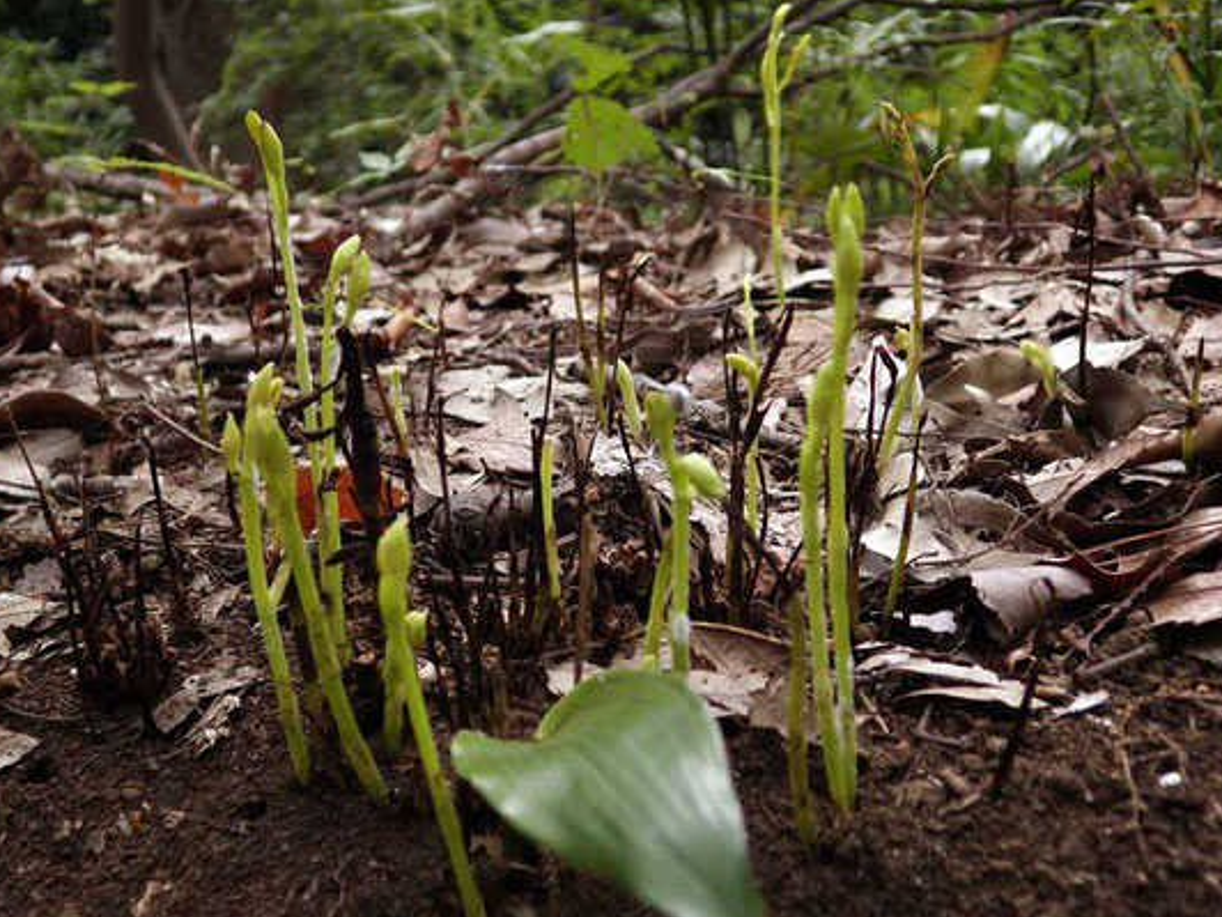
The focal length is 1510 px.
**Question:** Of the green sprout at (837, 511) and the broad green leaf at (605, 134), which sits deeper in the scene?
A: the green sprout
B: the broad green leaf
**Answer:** B

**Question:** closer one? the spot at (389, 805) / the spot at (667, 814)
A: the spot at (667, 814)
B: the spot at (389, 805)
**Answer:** A

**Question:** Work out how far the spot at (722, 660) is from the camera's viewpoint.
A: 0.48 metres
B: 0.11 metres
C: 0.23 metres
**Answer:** A

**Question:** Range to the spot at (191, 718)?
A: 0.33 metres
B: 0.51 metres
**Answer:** B

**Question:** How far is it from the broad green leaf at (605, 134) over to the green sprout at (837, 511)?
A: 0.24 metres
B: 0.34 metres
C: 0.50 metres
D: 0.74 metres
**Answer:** D

